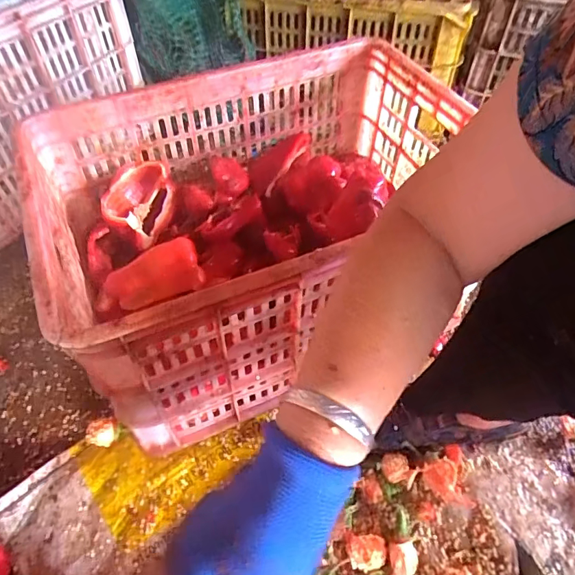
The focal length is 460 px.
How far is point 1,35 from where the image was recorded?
62.1 centimetres

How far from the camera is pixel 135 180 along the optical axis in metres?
0.630

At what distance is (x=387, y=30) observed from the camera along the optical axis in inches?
32.03

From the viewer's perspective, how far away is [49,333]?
1.148 feet

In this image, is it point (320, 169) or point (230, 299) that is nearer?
point (230, 299)

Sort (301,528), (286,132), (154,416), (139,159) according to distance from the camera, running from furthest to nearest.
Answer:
(286,132) → (139,159) → (154,416) → (301,528)

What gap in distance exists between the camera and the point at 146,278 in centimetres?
53.0

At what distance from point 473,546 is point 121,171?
25.09 inches

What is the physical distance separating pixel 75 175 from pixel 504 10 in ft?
2.470

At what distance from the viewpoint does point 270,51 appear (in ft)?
3.051

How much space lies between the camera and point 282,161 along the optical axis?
725 millimetres

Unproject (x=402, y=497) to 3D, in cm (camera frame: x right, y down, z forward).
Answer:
(13.3, 24.4, 53.5)

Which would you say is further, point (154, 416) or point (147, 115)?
point (147, 115)

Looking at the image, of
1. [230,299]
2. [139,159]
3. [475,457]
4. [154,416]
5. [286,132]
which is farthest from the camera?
[286,132]

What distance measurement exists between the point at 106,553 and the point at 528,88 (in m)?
0.583

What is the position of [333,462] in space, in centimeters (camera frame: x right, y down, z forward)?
(2.4, 9.3, 24.4)

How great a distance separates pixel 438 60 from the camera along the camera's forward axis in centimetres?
85.1

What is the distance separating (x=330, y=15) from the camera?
0.832 meters

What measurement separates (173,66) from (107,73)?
0.561 feet

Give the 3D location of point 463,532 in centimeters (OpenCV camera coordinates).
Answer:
(19.7, 27.4, 51.7)

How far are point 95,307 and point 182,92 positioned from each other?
0.295 metres

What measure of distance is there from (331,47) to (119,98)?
0.975 ft
